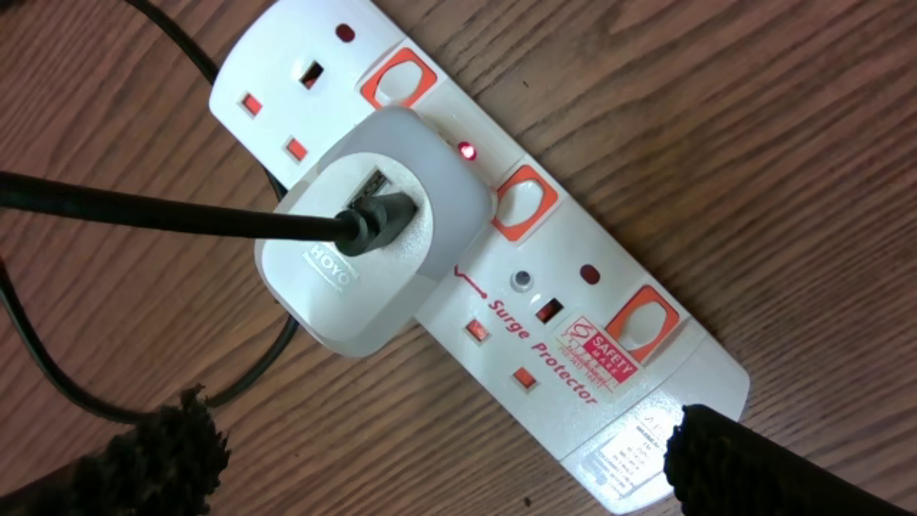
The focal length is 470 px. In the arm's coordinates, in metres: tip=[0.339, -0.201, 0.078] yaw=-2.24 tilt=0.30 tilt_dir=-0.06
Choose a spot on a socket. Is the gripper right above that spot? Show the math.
Socket: pixel (575, 316)
Spot straight below the gripper: (487, 330)
Gap right in the picture ≈ 0.028 m
Gap up in the picture ≈ 0.007 m
Picture right, in the arm's axes = (cos(yaw), sin(yaw)) = (cos(-2.24), sin(-2.24)) = (-0.620, -0.784)
Picture up, in the arm's axes = (-sin(yaw), cos(yaw)) = (0.784, -0.620)
Move = gap right × picture right + gap up × picture up = 0.028 × (-0.620, -0.784) + 0.007 × (0.784, -0.620) = (-0.012, -0.026) m
New position = tip + move = (0.339, -0.201) + (-0.012, -0.026) = (0.327, -0.227) m
Distance to move = √((-0.012)² + (-0.026)²) = 0.029 m
Lined up (within 0.02 m)? 0.029 ≥ 0.02, so no
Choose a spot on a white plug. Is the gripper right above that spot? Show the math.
White plug: pixel (318, 295)
Spot straight below the gripper: (487, 330)
Gap right in the picture ≈ -0.043 m
Gap up in the picture ≈ 0.017 m
Picture right, in the arm's axes = (cos(yaw), sin(yaw)) = (cos(-2.24), sin(-2.24)) = (-0.620, -0.784)
Picture up, in the arm's axes = (-sin(yaw), cos(yaw)) = (0.784, -0.620)
Move = gap right × picture right + gap up × picture up = -0.043 × (-0.620, -0.784) + 0.017 × (0.784, -0.620) = (0.040, 0.023) m
New position = tip + move = (0.339, -0.201) + (0.040, 0.023) = (0.379, -0.178) m
Distance to move = √(0.040² + 0.023²) = 0.046 m
Lined up (within 0.02 m)? 0.046 ≥ 0.02, so no
